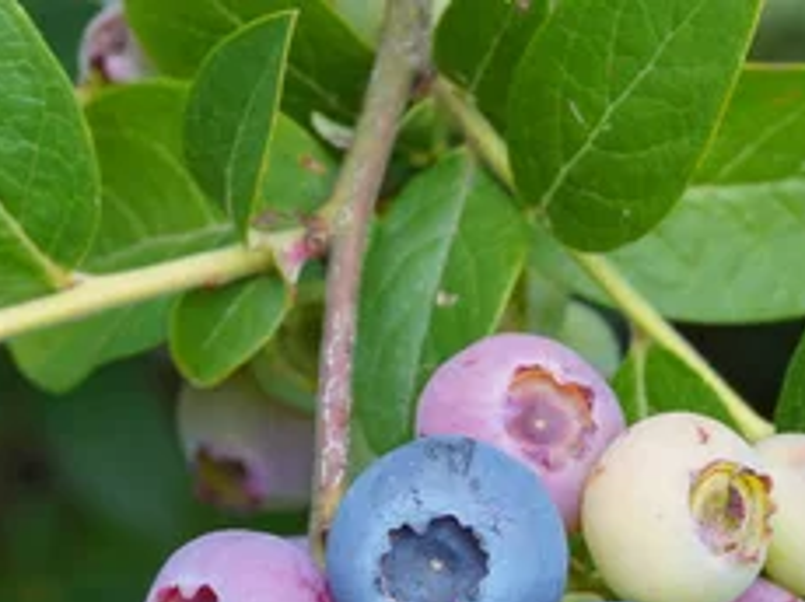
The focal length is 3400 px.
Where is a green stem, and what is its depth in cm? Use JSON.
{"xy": [607, 271], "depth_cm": 23.6}
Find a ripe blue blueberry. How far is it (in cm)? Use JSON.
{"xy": [446, 558], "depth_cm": 19.9}
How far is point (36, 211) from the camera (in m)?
0.23
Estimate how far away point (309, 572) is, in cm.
20.8
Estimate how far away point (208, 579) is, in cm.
20.4
